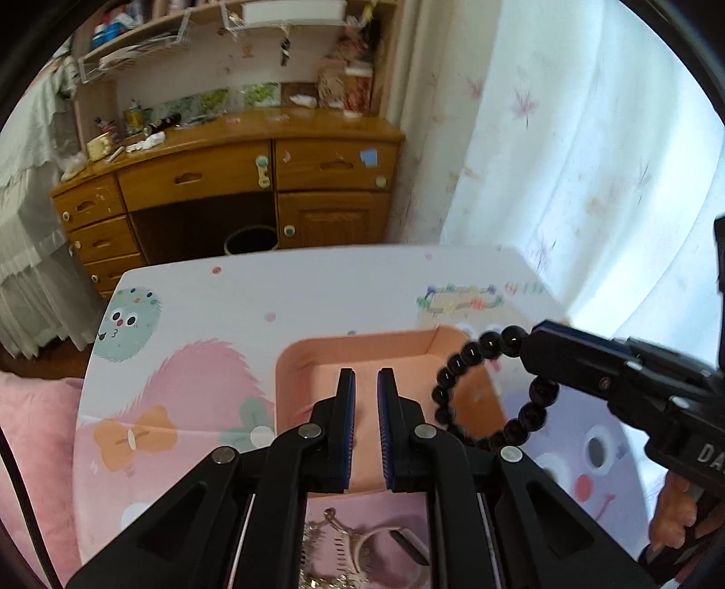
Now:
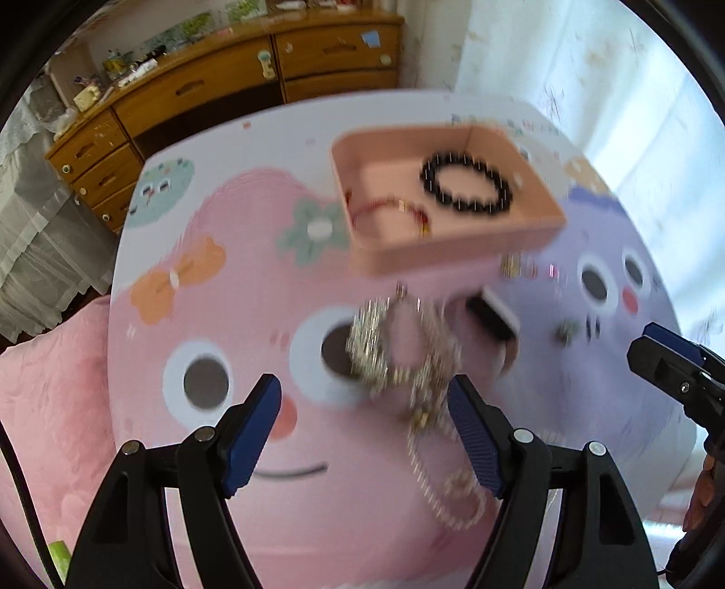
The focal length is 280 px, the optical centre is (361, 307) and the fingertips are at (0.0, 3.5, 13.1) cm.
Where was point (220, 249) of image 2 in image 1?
[173, 427]
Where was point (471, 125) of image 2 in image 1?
[438, 325]
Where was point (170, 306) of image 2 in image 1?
[127, 462]
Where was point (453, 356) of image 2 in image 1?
[360, 584]
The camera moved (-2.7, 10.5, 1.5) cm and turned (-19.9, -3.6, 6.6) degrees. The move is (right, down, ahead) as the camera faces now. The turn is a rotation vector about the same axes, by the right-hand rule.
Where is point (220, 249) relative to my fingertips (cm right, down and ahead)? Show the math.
In image 1: (173, 427)
Lens distortion: too large to triangulate
Estimated depth ≈ 22.2 cm
Right of the camera ≈ -12.4 cm
Down from the camera ≈ -5.1 cm
Offset = (right, down, depth) - fingertips = (-12.4, -5.1, 22.2) - (0.0, 3.5, 13.1) = (-12.4, -8.6, 9.1) cm
Between the fingers? no
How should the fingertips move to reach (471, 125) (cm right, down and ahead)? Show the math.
In image 1: (438, 325)
Lens distortion: too large to triangulate
Estimated depth ≈ 21.9 cm
Right of the camera ≈ 11.0 cm
Down from the camera ≈ -18.2 cm
Offset = (right, down, depth) - fingertips = (11.0, -18.2, 21.9) - (0.0, 3.5, 13.1) = (11.0, -21.7, 8.8) cm
Between the fingers? no
